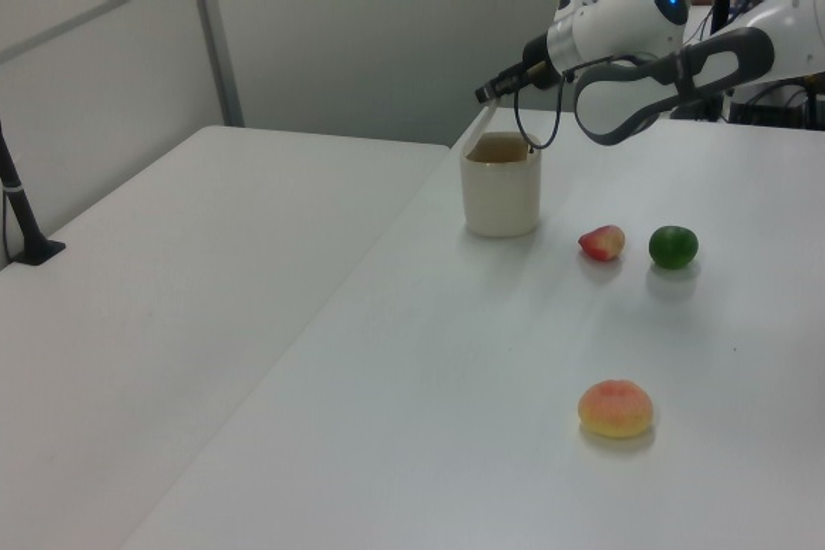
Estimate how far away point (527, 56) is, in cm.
124.6
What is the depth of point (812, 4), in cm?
95.1
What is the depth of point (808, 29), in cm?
95.7
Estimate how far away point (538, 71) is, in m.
1.241
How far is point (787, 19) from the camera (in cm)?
96.6
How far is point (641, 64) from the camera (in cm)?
111.4
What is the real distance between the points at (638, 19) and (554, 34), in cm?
13.7
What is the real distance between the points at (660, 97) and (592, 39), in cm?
16.2
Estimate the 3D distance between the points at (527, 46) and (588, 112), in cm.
21.1
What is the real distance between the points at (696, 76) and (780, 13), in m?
0.108
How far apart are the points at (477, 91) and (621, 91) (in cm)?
34.7
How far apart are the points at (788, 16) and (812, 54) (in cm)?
5.1
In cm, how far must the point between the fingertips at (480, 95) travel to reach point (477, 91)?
1.2
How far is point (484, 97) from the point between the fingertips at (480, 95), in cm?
2.5
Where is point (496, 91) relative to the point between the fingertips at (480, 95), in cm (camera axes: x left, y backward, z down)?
-1.8, 10.1, 2.2
